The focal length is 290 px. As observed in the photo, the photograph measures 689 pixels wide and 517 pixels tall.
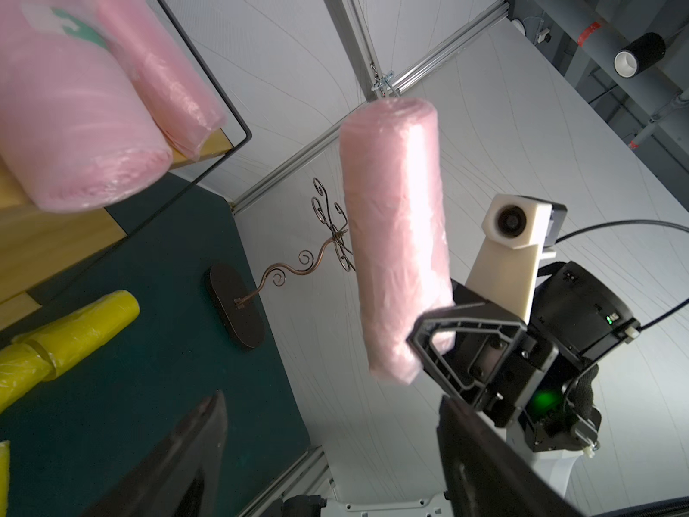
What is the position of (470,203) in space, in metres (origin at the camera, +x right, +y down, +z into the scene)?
(0.308, -0.127, 0.722)

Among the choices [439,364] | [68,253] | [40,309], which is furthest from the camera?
[40,309]

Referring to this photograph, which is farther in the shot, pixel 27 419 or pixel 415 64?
pixel 415 64

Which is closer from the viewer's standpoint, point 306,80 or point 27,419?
point 27,419

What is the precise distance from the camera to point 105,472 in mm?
356

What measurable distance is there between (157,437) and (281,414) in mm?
307

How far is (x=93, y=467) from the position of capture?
1.144 ft

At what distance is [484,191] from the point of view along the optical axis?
715 millimetres

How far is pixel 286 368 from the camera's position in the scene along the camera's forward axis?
2.703 ft

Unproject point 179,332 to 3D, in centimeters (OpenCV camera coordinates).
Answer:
(-31.4, 13.2, 54.3)

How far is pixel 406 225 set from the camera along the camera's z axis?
0.436ft

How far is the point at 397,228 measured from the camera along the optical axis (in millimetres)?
133

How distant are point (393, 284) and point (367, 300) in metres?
0.017

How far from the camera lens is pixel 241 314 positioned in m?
0.700

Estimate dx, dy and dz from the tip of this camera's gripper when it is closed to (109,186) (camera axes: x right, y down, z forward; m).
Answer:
(-0.094, -0.075, 0.019)

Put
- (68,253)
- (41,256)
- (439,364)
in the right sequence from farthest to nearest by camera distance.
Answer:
1. (68,253)
2. (41,256)
3. (439,364)

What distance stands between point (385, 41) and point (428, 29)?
0.131 meters

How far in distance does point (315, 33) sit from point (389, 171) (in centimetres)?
65.3

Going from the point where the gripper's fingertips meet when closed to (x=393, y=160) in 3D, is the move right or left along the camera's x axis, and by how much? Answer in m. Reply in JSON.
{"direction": "right", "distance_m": 0.024}

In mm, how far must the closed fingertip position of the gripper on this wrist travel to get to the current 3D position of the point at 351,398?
711

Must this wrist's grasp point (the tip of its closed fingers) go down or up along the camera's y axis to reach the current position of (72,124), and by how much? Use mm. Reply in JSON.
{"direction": "up", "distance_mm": 91}

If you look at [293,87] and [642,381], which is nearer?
[642,381]

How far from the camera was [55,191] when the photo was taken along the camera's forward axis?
0.101 metres

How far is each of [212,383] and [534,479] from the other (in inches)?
23.69

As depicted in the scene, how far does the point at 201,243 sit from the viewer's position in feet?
2.346

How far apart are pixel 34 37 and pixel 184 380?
0.529 metres

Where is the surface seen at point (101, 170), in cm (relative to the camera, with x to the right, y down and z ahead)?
(-9.2, -3.1, 10.5)
